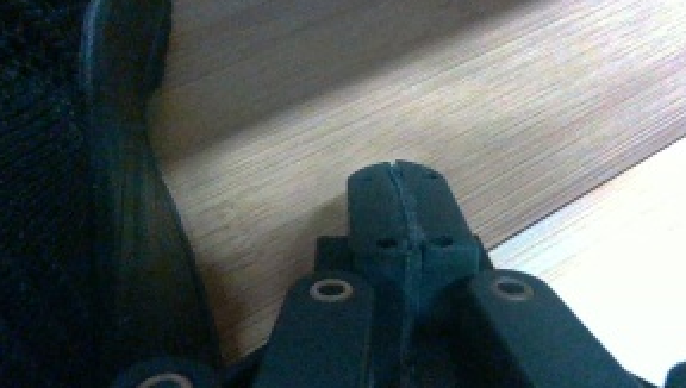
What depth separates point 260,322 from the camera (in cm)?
10.1

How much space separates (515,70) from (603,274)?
2.44 inches

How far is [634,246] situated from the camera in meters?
0.111

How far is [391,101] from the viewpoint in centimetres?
13.8

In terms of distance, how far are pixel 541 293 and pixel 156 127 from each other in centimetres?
10.5

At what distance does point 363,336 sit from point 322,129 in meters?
0.079

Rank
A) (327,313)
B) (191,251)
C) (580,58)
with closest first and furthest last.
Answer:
(327,313)
(191,251)
(580,58)

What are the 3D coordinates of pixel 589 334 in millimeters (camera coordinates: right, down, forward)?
(29, 17, 62)

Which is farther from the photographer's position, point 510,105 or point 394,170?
point 510,105

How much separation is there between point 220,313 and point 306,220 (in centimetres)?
3.0

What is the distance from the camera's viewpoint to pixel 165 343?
8.5 cm

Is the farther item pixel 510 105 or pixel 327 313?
pixel 510 105

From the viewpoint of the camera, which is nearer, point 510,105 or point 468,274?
point 468,274

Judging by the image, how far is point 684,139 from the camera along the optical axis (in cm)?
12.7

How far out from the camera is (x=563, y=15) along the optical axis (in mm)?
154

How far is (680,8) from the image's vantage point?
0.154 meters

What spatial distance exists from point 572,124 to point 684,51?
46 mm

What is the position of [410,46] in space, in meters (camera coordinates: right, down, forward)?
(0.020, -0.043, 0.149)

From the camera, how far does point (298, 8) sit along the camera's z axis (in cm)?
15.9

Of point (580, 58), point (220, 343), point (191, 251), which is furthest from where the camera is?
point (580, 58)

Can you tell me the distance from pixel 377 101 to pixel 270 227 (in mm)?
46

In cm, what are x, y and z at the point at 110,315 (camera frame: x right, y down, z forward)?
(-3.5, 1.8, 7.8)

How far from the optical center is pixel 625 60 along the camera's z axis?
0.143m
